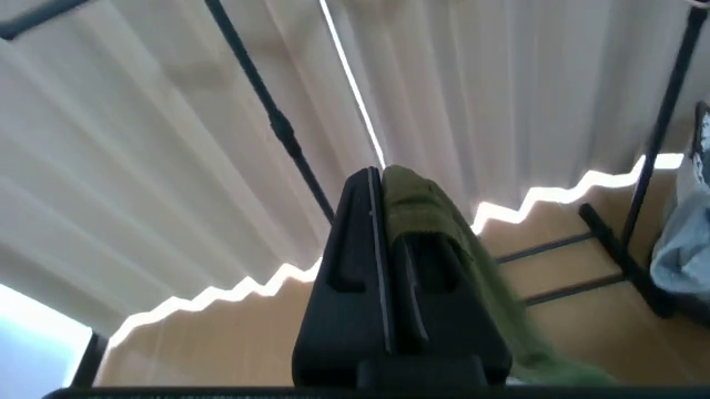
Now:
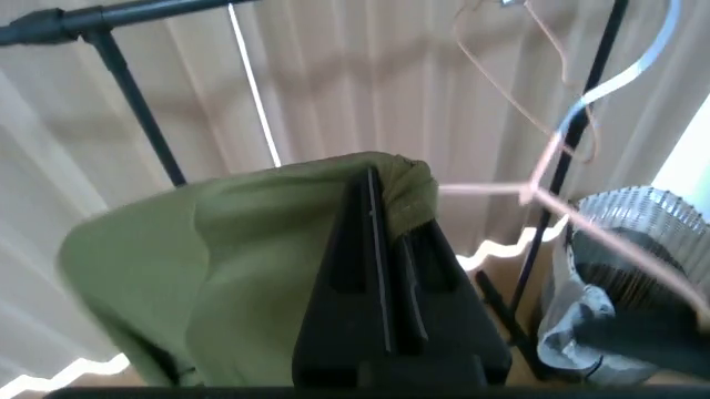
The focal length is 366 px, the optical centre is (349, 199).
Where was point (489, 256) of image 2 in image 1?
[595, 187]
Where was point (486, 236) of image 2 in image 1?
[589, 166]
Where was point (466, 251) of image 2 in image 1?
[566, 182]
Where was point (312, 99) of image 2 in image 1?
[387, 23]
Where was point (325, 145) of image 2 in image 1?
[403, 72]
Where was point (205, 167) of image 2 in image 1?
[293, 105]
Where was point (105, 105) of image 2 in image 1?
[208, 54]
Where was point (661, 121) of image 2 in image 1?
out of view
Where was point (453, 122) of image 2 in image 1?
[542, 30]
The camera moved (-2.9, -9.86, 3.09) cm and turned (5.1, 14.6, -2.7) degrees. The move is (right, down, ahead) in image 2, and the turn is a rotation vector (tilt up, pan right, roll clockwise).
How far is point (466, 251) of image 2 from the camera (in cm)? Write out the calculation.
Match in image 1: (566, 182)
Lens distortion: small
With the camera's turn undone = (566, 182) rotated by (-5.1, -14.6, 2.7) degrees = (454, 222)
Parallax in y = 222 - 251 = -29 px
Pixels from centre = 222 - 199 = 23 px
Depth = (focal length * move down - pixels from centre * move ahead) / parallax = (366 * (-9.86) - 23 * 3.09) / (-29) = (-3608.76 - 71.07) / (-29) = -3679.83 / (-29) = 126.9 cm
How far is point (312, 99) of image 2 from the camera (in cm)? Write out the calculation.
Match in image 1: (387, 23)
Lens distortion: small
With the camera's turn undone = (387, 23) rotated by (-5.1, -14.6, 2.7) degrees = (301, 61)
Parallax in y = 61 - 99 = -38 px
Pixels from centre = 61 - 199 = -138 px
Depth = (focal length * move down - pixels from centre * move ahead) / parallax = (366 * (-9.86) - (-138) * 3.09) / (-38) = (-3608.76 - (-426.42)) / (-38) = -3182.34 / (-38) = 83.7 cm
